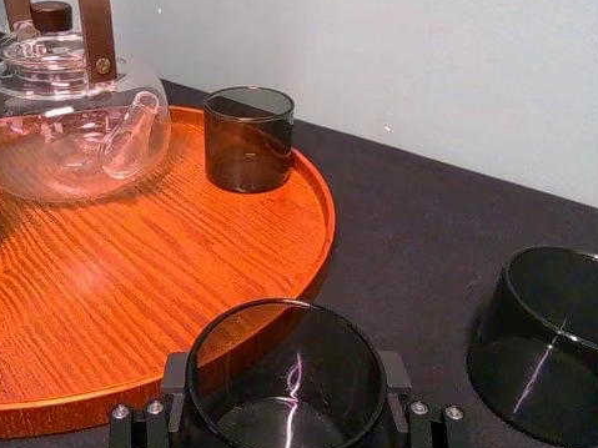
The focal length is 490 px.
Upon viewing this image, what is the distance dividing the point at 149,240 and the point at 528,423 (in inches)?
8.86

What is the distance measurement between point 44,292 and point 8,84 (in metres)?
0.145

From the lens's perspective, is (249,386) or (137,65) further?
(137,65)

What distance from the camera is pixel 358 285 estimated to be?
0.292 metres

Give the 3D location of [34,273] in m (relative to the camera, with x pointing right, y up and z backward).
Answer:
(-0.152, -0.029, -0.271)

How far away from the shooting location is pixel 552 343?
19.3cm

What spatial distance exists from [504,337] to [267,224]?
0.549 feet

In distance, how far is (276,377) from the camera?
0.656 ft

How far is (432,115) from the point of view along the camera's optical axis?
1.448ft

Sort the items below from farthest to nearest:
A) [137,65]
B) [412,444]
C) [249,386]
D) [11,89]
[137,65]
[11,89]
[249,386]
[412,444]

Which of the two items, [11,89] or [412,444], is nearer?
[412,444]

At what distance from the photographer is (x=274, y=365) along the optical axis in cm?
19.8

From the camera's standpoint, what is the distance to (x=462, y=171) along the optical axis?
0.430 meters

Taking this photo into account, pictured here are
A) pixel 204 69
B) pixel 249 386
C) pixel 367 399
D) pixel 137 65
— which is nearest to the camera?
pixel 367 399

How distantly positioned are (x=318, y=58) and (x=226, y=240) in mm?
244

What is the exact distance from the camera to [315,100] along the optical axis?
0.496m

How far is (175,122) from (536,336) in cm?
36.4

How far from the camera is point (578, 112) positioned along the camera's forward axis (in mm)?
383

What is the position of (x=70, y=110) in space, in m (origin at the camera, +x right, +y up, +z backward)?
(-0.145, 0.072, -0.301)

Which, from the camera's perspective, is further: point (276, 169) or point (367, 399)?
point (276, 169)

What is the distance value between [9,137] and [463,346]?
29.8cm

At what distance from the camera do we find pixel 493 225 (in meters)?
0.360

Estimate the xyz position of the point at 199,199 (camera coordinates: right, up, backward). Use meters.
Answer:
(-0.073, 0.018, -0.352)
